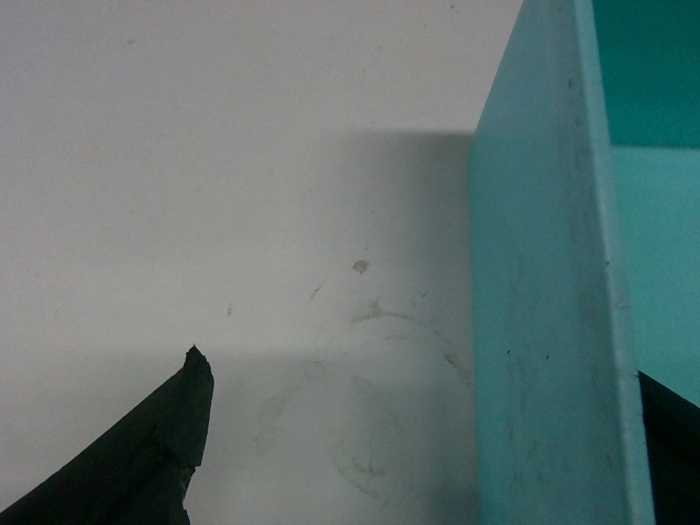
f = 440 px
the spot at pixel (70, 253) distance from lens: 16.9 cm
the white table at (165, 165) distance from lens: 18.0 cm
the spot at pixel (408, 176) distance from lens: 18.2 cm
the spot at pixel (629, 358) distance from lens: 6.1 cm
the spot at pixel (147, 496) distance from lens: 7.4 cm
